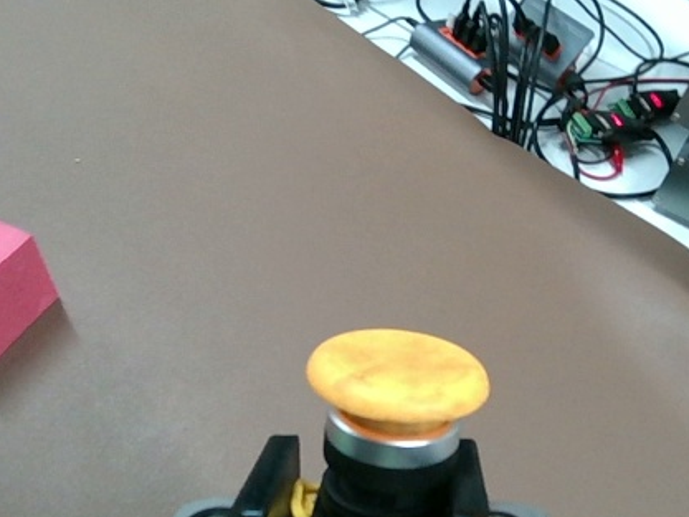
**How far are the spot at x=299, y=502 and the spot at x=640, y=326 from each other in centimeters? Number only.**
35.7

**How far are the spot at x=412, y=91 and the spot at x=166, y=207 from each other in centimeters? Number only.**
25.9

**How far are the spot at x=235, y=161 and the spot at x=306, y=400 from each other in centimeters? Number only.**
22.3

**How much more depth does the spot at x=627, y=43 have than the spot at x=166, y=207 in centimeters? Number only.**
23.1

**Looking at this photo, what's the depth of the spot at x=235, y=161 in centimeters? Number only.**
52.6

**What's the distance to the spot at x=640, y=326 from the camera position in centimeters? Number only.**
43.4

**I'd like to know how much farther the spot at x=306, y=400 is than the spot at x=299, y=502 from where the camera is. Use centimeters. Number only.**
23.8

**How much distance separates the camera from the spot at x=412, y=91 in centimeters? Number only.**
60.7

